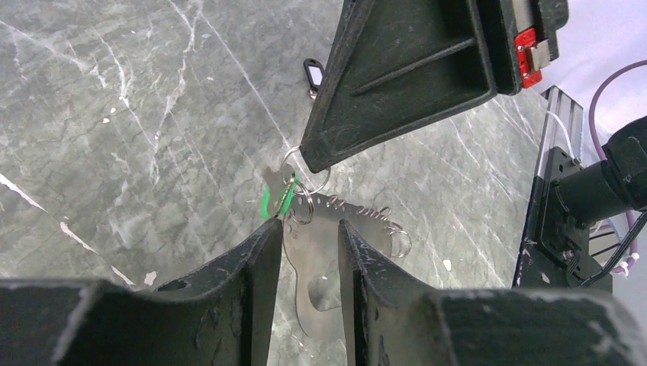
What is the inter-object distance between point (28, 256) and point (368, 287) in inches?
8.22

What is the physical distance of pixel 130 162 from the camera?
231 mm

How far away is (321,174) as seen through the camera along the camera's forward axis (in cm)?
29.3

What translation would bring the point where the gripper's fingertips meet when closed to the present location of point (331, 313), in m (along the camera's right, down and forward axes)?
(0.012, 0.076, 0.090)

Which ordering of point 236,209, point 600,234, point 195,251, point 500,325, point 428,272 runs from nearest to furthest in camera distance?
point 500,325 < point 195,251 < point 236,209 < point 428,272 < point 600,234

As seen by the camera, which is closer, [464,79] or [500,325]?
[500,325]

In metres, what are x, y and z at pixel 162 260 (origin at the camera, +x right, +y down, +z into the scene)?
(-0.103, 0.048, 0.211)

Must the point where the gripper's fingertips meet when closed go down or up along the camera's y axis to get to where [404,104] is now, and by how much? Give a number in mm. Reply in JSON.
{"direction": "up", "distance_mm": 51}

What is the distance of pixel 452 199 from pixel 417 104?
23.6 centimetres

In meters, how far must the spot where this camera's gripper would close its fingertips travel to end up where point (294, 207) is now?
0.117

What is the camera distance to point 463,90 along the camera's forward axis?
0.133m

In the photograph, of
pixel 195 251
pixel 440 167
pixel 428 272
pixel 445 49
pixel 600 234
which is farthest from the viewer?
pixel 600 234

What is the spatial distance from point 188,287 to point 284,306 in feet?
0.544

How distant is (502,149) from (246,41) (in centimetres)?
34.3

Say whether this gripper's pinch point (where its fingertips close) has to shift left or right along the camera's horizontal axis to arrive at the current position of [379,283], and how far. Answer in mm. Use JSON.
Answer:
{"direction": "right", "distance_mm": 20}

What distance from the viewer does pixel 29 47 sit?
0.789 feet

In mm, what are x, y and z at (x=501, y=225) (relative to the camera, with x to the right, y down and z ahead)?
(196, 44, 359)

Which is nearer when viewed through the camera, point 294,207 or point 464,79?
point 464,79

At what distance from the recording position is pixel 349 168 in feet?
1.014

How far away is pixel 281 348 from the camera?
215 millimetres

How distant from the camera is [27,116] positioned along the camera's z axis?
0.218 m

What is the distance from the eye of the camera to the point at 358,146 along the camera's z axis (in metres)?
0.140

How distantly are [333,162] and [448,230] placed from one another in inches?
8.78

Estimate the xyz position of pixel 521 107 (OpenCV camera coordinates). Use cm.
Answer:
(30.9, -12.0, 50.7)

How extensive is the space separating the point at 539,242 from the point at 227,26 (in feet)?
1.329

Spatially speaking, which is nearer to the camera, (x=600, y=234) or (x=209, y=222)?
(x=209, y=222)

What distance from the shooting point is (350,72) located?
0.421 ft
